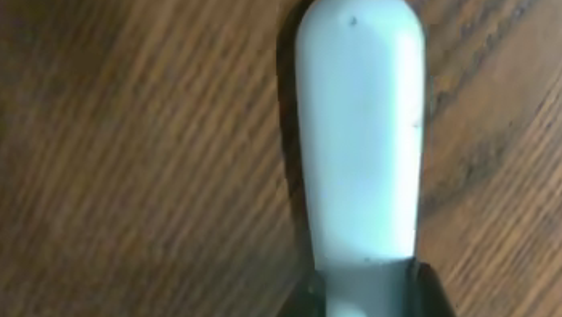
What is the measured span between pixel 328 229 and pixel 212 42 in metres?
0.040

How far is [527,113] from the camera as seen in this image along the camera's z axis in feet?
0.290

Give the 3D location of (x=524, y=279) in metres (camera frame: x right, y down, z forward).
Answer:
(0.046, 0.023, 0.096)

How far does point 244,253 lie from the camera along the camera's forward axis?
0.105 meters

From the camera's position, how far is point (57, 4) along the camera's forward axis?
0.100 meters

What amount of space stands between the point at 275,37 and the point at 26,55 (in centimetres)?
4.8

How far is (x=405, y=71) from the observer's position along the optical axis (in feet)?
0.284

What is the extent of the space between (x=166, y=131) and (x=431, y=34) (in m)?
0.052

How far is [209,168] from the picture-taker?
102 millimetres

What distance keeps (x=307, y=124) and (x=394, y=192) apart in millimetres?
20

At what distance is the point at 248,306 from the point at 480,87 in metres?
0.062

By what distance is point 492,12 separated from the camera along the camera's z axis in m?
0.085

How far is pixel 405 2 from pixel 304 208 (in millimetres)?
42

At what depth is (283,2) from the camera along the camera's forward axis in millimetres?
92

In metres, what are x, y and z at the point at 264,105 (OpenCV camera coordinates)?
(-0.003, -0.010, 0.097)

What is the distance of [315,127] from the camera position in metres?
0.092

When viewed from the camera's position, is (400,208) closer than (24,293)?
Yes

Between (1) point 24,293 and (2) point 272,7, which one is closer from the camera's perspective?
(2) point 272,7

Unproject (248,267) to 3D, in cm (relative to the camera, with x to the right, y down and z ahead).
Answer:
(-0.6, 2.1, 10.6)

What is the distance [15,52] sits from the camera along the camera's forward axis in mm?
104

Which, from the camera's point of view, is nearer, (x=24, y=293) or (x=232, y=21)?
(x=232, y=21)
